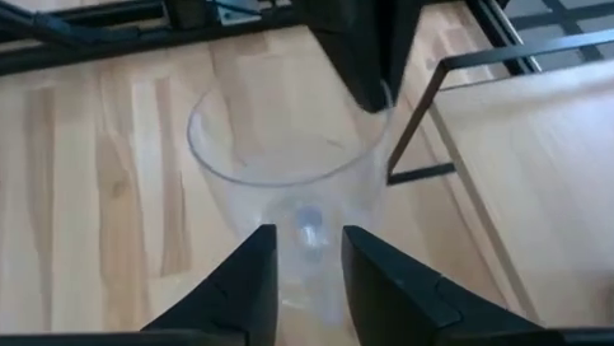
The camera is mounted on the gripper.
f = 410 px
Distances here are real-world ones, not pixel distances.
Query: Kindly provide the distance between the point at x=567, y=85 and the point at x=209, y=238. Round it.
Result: 33cm
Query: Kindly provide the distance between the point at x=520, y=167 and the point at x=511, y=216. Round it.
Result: 4cm
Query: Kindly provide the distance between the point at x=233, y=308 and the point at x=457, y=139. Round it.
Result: 26cm
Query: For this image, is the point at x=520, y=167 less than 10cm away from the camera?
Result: no
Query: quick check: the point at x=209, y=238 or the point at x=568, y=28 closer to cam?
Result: the point at x=209, y=238
